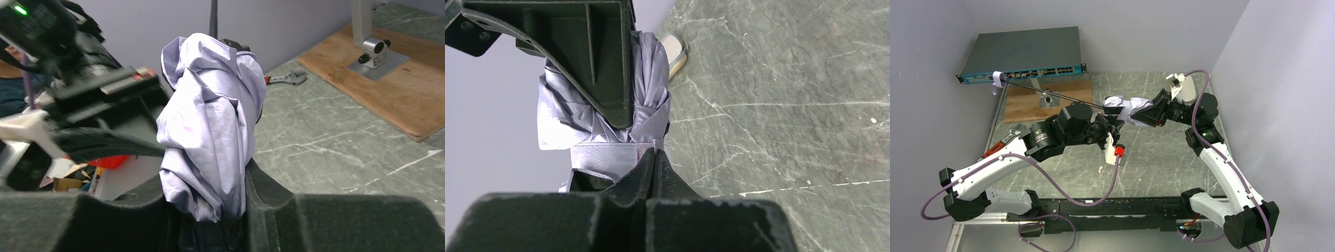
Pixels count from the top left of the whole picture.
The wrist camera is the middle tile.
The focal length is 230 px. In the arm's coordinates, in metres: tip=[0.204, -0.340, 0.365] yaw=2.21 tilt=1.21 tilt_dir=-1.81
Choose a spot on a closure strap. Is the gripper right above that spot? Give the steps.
Closure strap: at (603, 158)
Going straight down, the gripper lands at: (869, 131)
Gap right in the image ≈ -0.015 m
Gap up in the image ≈ -0.002 m
Image right, in the arm's axes = (cos(yaw), sin(yaw)) = (cos(2.21), sin(2.21)) = (-0.597, 0.803)
Image up, in the arm's axes = (-sin(yaw), cos(yaw)) = (-0.803, -0.597)
Move = gap right × image right + gap up × image up = -0.015 × (-0.597, 0.803) + (-0.002) × (-0.803, -0.597) = (0.011, -0.011) m
Goal = tip + move = (0.204, -0.340) + (0.011, -0.011) = (0.215, -0.351) m
Length of the move = √(0.011² + (-0.011)²) = 0.016 m
Lined up (within 0.02 m)? 0.016 < 0.02, so yes
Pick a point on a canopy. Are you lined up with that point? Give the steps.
Canopy: at (652, 78)
Going straight down, the gripper lands at: (869, 131)
Gap right in the image ≈ -0.012 m
Gap up in the image ≈ 0.050 m
Image right, in the arm's axes = (cos(yaw), sin(yaw)) = (cos(2.21), sin(2.21)) = (-0.597, 0.803)
Image up, in the arm's axes = (-sin(yaw), cos(yaw)) = (-0.803, -0.597)
Move = gap right × image right + gap up × image up = -0.012 × (-0.597, 0.803) + 0.050 × (-0.803, -0.597) = (-0.033, -0.039) m
Goal = tip + move = (0.204, -0.340) + (-0.033, -0.039) = (0.171, -0.379) m
Length of the move = √((-0.033)² + (-0.039)²) = 0.051 m
Lined up (within 0.02 m)? 0.051 ≥ 0.02, so no
